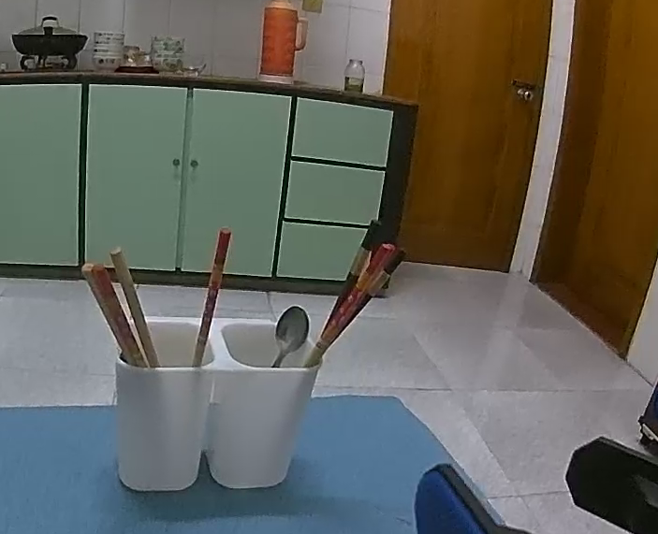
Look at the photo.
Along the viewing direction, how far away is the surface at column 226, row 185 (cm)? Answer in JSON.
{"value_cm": 204.1}
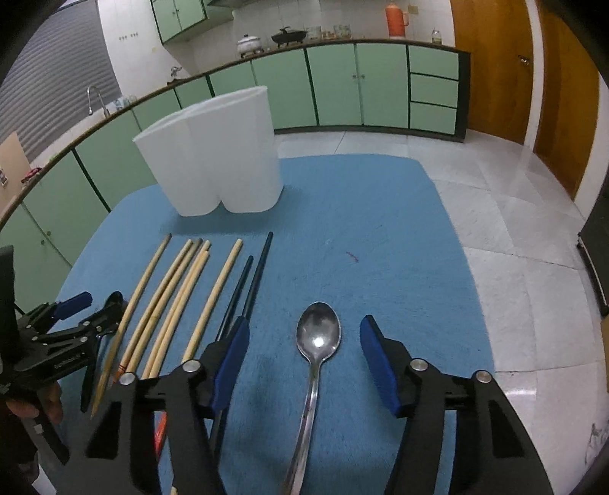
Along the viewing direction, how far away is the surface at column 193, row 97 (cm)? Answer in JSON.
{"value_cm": 144.6}
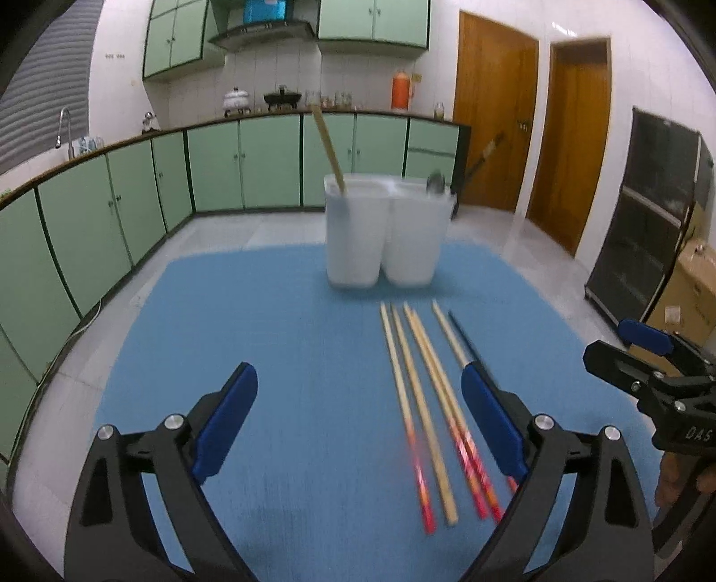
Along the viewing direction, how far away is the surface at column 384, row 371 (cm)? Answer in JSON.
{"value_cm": 24.0}
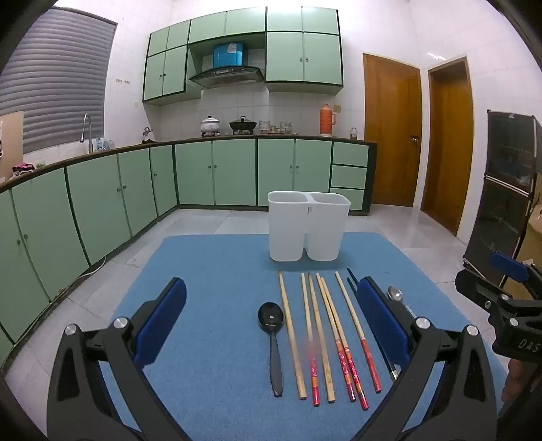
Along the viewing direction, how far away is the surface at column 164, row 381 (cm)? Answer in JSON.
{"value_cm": 15.6}
